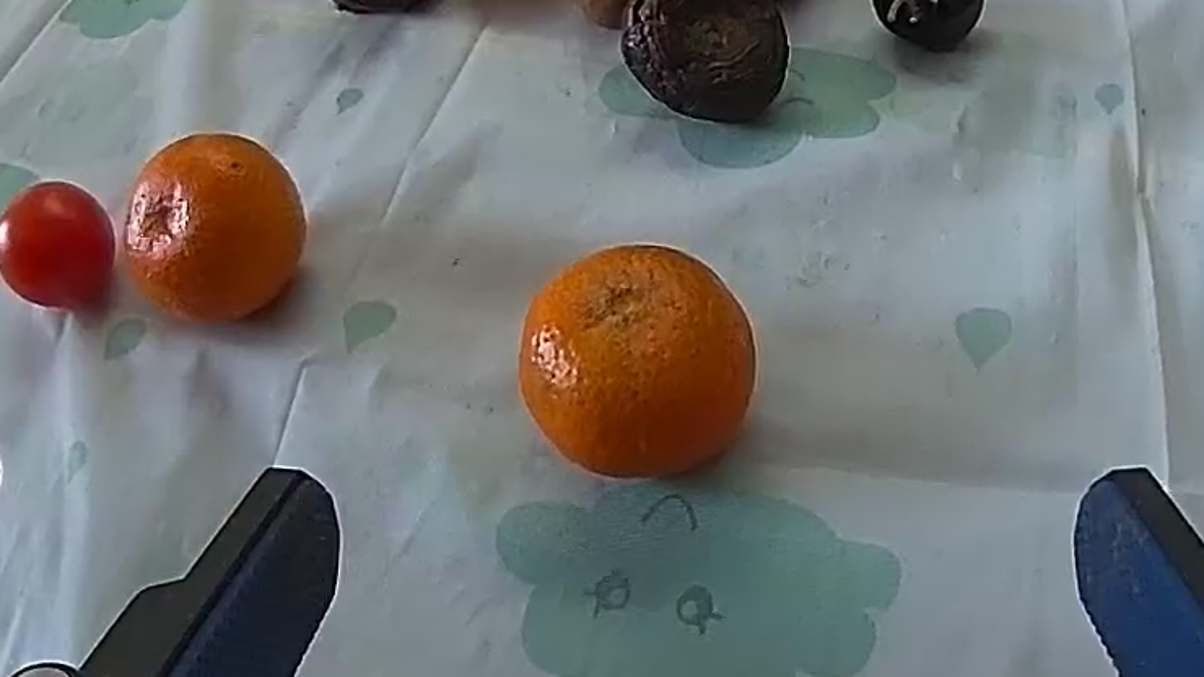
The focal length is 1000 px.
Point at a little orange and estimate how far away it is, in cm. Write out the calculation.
Position in the image: (635, 365)
Edges: (518, 360), (755, 360)
Apparent size = 755 − 518 = 237 px
Physical size ≈ 4.1 cm
Depth = focal length × physical size / apparent size = 1000 × 4.1 / 237 = 17.3 cm
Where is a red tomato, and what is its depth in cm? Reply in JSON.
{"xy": [57, 240], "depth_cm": 19.7}
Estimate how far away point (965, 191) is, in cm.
22.0
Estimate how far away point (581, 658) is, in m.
0.158
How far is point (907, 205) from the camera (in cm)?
21.7
